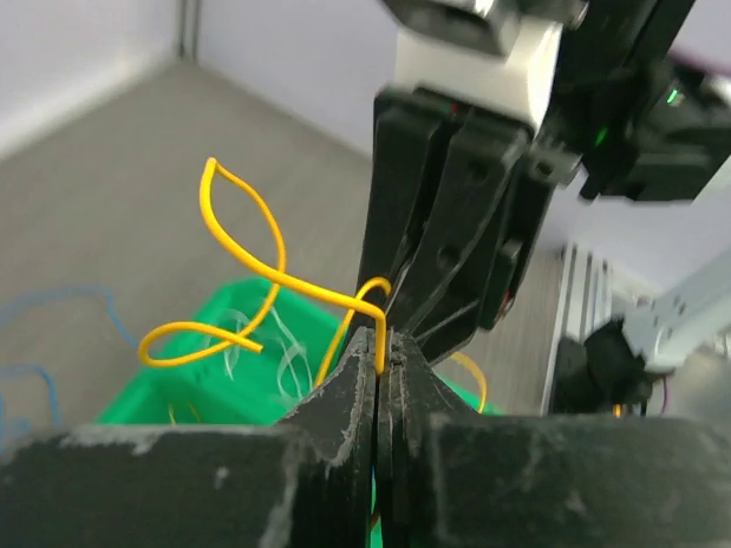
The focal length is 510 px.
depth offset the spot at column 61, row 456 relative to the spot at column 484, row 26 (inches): -5
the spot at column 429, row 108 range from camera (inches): 7
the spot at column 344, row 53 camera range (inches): 31
